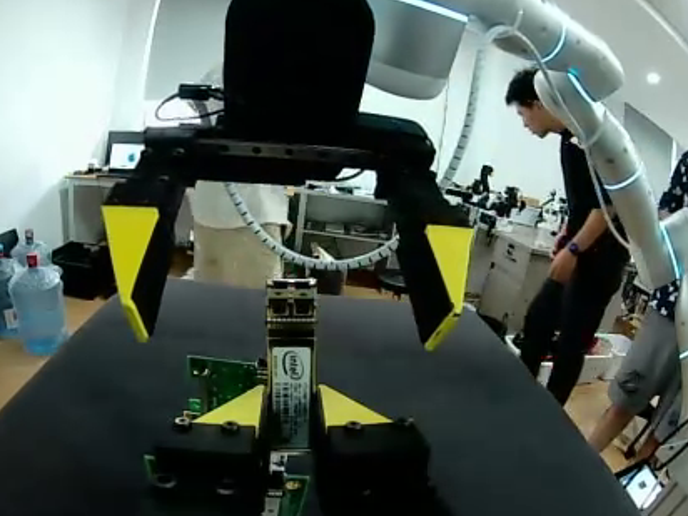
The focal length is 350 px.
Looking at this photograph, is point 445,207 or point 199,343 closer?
point 445,207

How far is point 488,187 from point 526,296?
2.692 feet

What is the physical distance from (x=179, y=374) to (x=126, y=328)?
139mm

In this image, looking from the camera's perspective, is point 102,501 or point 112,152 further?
point 112,152

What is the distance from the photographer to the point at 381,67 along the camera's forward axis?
269 millimetres

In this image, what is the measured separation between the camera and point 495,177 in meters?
3.017

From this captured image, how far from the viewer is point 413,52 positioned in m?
0.253

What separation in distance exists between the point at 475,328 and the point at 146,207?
63.5 cm

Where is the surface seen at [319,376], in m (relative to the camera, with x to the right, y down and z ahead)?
(-0.028, 0.150, 0.428)

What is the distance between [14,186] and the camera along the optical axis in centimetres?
149.9

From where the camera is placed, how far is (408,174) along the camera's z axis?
152 mm

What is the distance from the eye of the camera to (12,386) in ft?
3.054

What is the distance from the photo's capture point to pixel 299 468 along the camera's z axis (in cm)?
28.0

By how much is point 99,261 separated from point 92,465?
2337 millimetres

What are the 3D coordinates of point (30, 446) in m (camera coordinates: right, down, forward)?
(-0.278, 0.180, 0.189)

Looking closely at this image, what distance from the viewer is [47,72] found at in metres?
1.544
